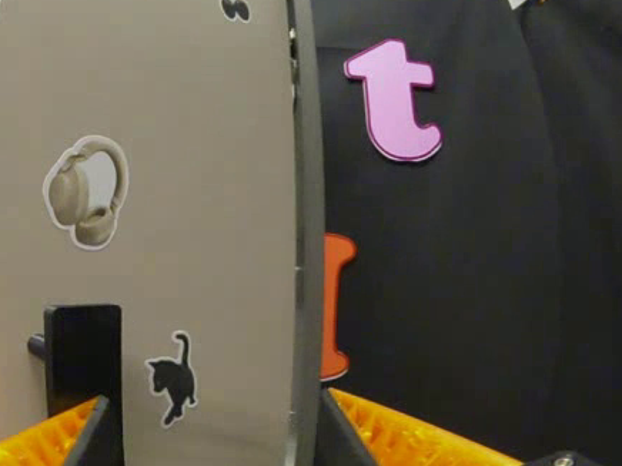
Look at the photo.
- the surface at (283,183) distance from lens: 33.1 cm
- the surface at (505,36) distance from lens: 87.2 cm
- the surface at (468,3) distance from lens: 88.7 cm
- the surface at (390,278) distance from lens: 81.5 cm
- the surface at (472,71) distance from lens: 85.7 cm
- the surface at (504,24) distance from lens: 87.7 cm
